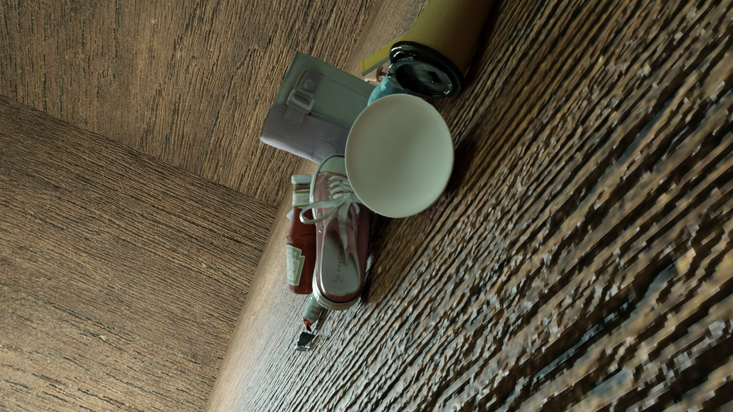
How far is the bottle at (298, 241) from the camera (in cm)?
91.3
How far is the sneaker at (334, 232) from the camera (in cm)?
67.9
